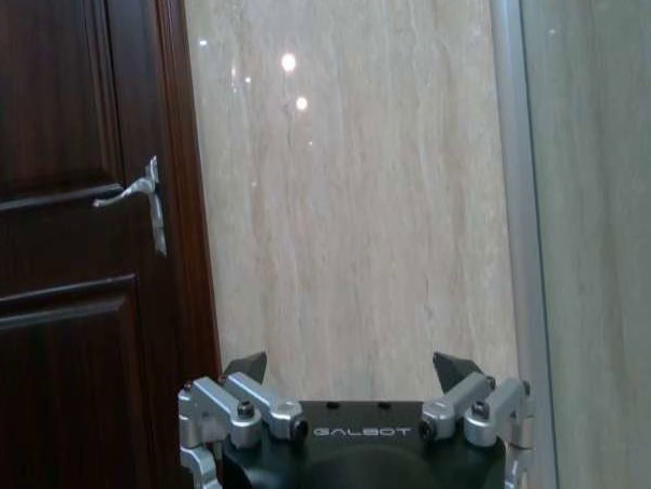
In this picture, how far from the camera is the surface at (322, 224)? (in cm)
about 59.8 cm
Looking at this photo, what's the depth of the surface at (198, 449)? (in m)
about 0.142 m
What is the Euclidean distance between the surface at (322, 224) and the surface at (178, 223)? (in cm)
about 24.2 cm
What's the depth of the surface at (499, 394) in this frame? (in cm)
about 14.5 cm
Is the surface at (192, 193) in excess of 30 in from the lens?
nope
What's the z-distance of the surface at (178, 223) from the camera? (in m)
about 0.584 m
